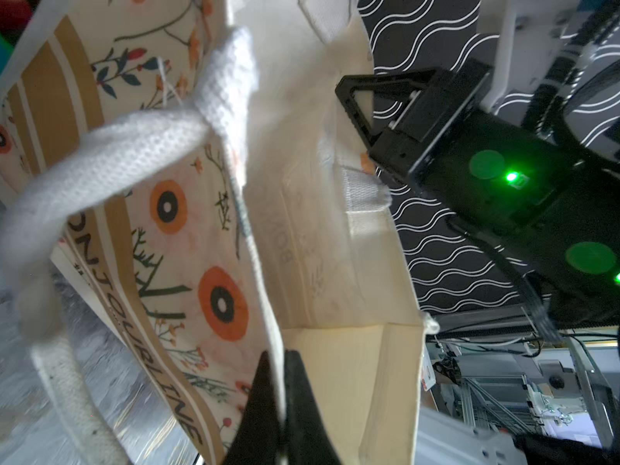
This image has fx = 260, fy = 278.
What's the range from the camera to the spot at (424, 266)?
(a) 80 cm (b) 55 cm (c) 116 cm
b
Distance, the spot at (421, 290) to the spot at (584, 254)?
(a) 47 cm (b) 25 cm
a
Could you estimate how far the spot at (436, 184) is from the camera?
(a) 9 cm (b) 17 cm (c) 12 cm (d) 6 cm
b
What distance separates the spot at (10, 388) from the spot at (436, 184)?
(a) 111 cm (b) 39 cm (c) 66 cm (d) 23 cm
b
Which of the spot at (10, 388) and the spot at (12, 125) is the camera farther from?
(a) the spot at (12, 125) (b) the spot at (10, 388)
b
The spot at (421, 290) vs the spot at (584, 254), which is nearer the lens?
(a) the spot at (421, 290) (b) the spot at (584, 254)
b
Determine whether the spot at (465, 202) is positioned at a distance of less than 9.3 cm from the camera.
(a) No (b) Yes
a
